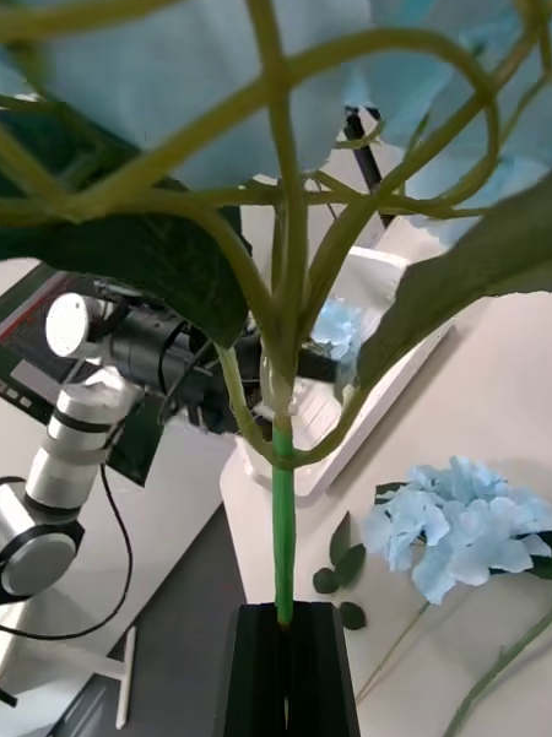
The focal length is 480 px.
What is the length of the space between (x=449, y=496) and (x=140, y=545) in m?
2.617

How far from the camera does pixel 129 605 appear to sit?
2830 mm

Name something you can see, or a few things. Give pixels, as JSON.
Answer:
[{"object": "stem", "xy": [282, 524]}]

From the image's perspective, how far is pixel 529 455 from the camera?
460mm

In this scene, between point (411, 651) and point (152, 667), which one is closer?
point (411, 651)

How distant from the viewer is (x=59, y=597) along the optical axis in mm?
2650

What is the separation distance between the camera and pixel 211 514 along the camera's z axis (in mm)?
2776

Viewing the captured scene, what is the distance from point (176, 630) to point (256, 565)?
2071 mm

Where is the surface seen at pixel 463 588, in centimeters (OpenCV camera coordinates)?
(17.5, 20.5, 44.3)

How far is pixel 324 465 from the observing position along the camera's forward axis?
67.5 cm

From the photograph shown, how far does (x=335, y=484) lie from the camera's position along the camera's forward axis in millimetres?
698

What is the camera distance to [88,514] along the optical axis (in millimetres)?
2532

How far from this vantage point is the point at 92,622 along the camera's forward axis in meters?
2.775

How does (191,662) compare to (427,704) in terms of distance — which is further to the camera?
(191,662)

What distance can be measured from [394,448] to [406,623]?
0.220 meters

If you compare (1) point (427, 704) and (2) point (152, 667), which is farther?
(2) point (152, 667)

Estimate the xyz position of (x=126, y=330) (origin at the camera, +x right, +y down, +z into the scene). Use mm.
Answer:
(-147, -38, 478)

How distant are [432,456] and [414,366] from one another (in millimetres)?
131
